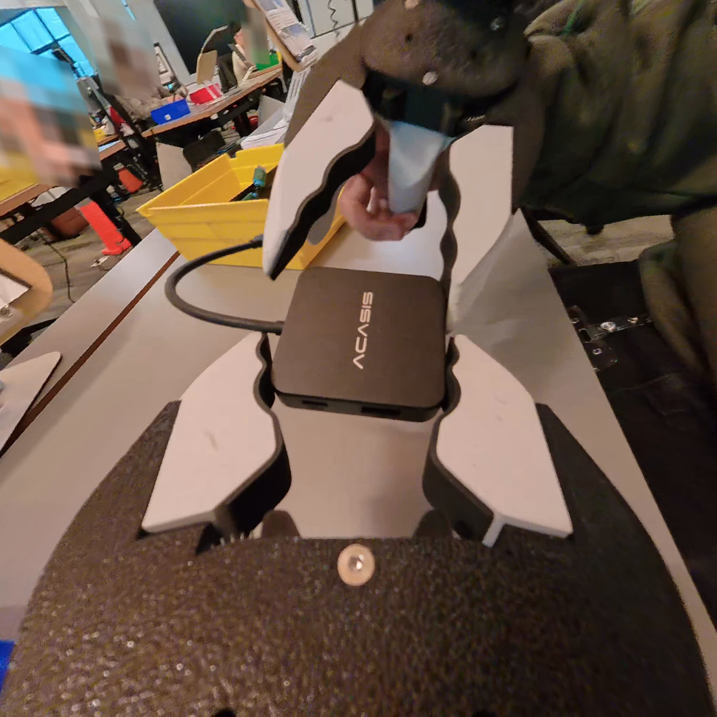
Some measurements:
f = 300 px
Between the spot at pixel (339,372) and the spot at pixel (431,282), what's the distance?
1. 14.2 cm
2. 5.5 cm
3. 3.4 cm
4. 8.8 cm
2.
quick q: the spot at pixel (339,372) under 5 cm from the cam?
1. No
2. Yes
1.
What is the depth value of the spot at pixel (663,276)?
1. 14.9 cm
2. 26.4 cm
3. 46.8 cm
2.
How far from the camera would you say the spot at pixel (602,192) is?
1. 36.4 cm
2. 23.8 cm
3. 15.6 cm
2.
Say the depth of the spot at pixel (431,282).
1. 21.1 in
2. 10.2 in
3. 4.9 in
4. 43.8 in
3.
